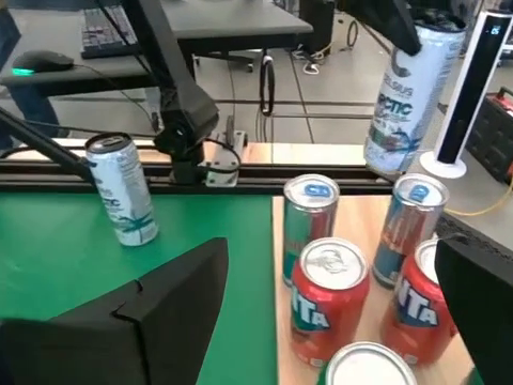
The way the green can at pixel (364, 363) must go, vertically in the frame, to land at the blue-topped can at pixel (419, 191) is up.
On the horizontal axis of the image, the green can at pixel (364, 363) is positioned relative to the gripper on the right.
To come in line with the gripper, the blue-topped can at pixel (419, 191) has to travel across the image to the left.
With the green can at pixel (364, 363) as reference, camera depth of the blue-topped can at pixel (419, 191): farther.
